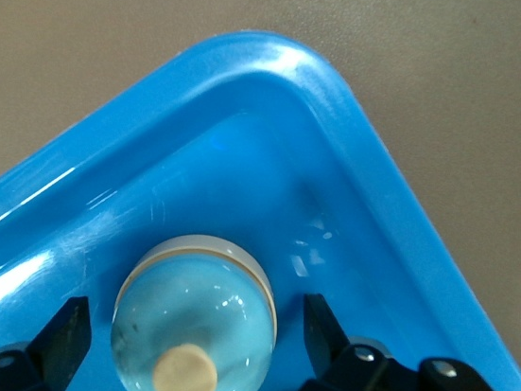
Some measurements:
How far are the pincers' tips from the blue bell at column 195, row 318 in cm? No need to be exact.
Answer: Approx. 4 cm
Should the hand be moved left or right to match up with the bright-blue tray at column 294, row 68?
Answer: Right
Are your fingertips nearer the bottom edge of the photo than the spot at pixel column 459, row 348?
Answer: No
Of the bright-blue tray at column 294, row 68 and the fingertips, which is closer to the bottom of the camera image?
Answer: The fingertips
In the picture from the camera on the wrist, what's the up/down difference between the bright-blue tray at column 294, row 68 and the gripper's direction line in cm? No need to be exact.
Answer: 10 cm up
